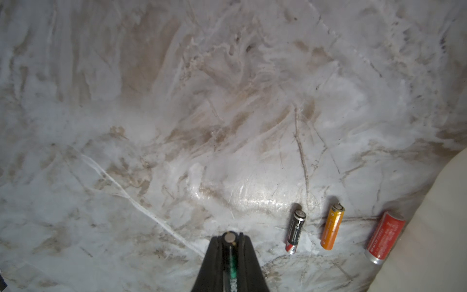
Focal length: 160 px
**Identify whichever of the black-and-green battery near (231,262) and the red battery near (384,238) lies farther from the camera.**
The red battery

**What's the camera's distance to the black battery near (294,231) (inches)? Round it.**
6 in

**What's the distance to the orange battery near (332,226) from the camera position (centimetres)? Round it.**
15 cm

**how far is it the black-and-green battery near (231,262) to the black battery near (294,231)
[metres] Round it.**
0.09 m

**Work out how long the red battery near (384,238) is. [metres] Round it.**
0.05 m

